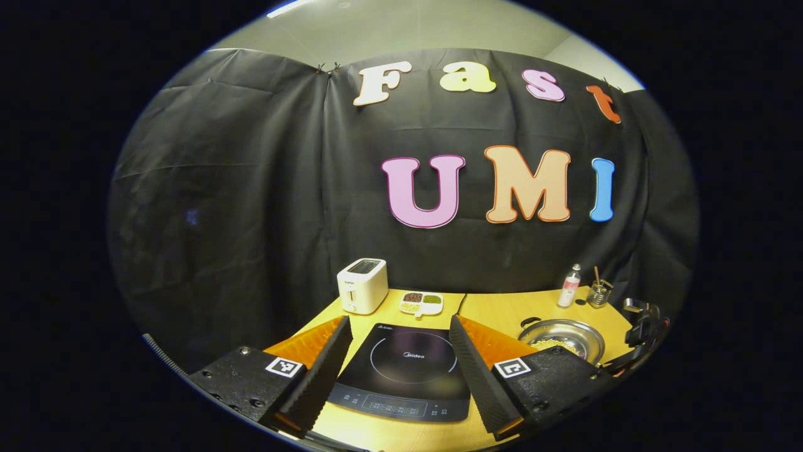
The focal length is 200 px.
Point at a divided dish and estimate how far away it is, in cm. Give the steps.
Position in the image: (421, 303)
Endpoints: (399, 303), (443, 306)
Span in pixels = sqrt((443 - 399)**2 + (306 - 303)**2) = 44 px
Real span ~ 15.6 cm
Depth = focal length * real span / span in pixels = 200 * 15.6 / 44 = 70.9 cm
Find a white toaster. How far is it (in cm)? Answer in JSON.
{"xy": [361, 285], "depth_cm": 60.1}
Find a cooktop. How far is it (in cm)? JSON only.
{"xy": [404, 373], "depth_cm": 31.3}
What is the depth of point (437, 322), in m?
0.571
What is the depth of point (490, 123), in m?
0.585
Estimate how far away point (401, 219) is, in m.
0.774
